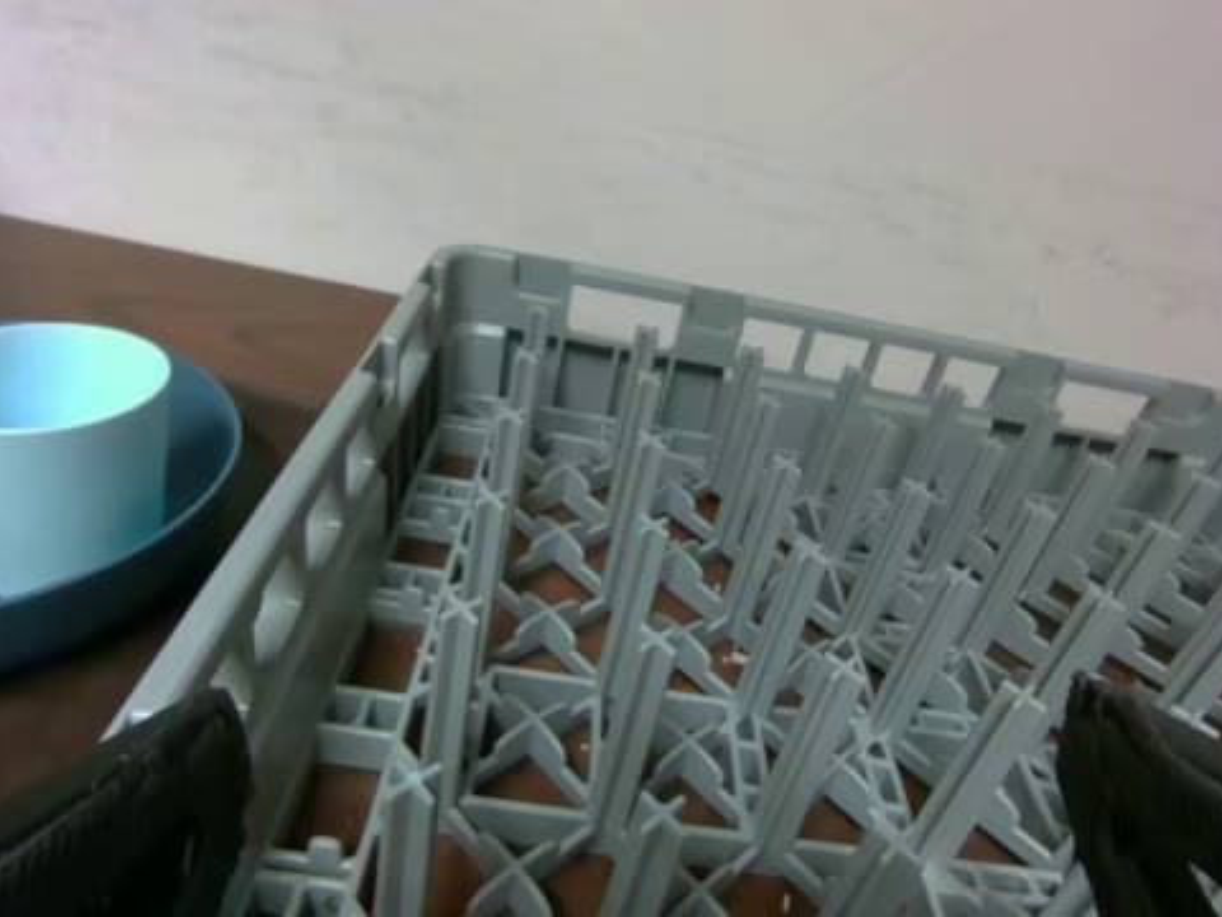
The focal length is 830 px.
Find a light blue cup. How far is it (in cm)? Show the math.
Position in the image: (26, 398)
Opposite edges: (7, 327), (112, 559)
Size in pixels = √((112 − 7)² + (559 − 327)²) = 255 px
Real size ≈ 8.9 cm
Depth = focal length × real size / size in pixels = 830 × 8.9 / 255 = 29.0 cm
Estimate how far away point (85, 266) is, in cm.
54.3
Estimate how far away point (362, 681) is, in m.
0.299
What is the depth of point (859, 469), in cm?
40.8
